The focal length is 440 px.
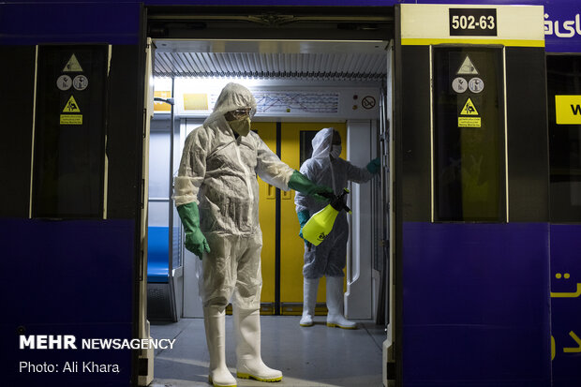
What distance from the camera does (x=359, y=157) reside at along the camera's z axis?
4461 mm

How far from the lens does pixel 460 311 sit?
2.50m

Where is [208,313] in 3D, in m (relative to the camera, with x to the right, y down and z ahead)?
(-0.50, 0.74, 2.73)

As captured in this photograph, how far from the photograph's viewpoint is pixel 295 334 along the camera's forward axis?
154 inches

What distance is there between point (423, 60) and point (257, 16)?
0.99 m

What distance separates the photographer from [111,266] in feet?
8.14

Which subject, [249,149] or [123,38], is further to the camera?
[249,149]

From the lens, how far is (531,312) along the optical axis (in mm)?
2490

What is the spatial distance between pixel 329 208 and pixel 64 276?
5.52 ft

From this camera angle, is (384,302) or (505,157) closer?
(505,157)

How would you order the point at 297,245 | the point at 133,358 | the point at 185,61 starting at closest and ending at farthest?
1. the point at 133,358
2. the point at 185,61
3. the point at 297,245

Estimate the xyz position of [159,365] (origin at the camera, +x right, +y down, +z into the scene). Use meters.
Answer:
(-0.90, 1.19, 3.07)

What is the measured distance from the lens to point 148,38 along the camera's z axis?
8.49 ft

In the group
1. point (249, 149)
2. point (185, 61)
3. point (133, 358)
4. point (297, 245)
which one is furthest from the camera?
point (297, 245)

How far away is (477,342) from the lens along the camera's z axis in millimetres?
2486

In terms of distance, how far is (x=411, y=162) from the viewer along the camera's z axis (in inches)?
98.7

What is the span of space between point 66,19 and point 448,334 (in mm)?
2796

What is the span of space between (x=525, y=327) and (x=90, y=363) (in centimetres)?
243

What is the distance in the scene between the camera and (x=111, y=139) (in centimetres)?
249

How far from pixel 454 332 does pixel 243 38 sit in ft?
6.86

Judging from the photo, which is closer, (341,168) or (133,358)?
(133,358)

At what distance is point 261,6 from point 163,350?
2592mm

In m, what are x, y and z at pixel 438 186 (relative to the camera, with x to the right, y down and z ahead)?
(0.83, -0.04, 2.51)
